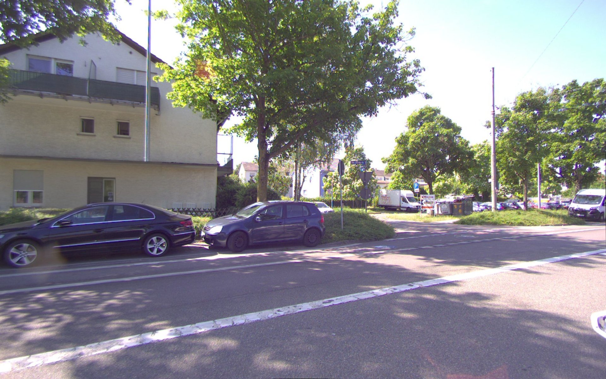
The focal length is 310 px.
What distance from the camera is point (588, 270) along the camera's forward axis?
20.6 ft

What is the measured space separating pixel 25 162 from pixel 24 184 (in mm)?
1068

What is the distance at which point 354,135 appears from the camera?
22.5 m

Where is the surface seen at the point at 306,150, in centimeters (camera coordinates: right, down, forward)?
(9, -247, 1928)

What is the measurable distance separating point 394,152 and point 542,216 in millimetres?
12485

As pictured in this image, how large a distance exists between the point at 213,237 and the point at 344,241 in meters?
4.75

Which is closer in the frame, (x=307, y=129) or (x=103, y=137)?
(x=307, y=129)

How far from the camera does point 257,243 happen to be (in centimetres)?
1035

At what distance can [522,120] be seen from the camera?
2195 centimetres

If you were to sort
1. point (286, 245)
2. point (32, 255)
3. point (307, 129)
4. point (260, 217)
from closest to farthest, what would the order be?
point (32, 255)
point (260, 217)
point (286, 245)
point (307, 129)

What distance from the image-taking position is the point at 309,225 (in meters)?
10.5

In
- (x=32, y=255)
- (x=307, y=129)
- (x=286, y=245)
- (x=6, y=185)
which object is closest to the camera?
(x=32, y=255)

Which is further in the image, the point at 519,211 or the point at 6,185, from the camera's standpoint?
the point at 519,211

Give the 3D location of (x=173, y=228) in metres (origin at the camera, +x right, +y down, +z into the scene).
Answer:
(-3.58, 0.96, 8.45)

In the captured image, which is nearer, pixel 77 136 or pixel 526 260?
pixel 526 260

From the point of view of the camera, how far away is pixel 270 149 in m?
13.3

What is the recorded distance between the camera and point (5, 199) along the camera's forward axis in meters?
14.7

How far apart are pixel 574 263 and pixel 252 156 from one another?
38.5ft

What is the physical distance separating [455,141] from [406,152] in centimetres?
414

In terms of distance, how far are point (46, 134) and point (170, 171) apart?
19.1ft

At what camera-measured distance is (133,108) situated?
646 inches

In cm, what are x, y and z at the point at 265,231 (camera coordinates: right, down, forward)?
(-123, 117, 970)

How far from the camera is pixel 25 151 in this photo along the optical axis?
15046 mm
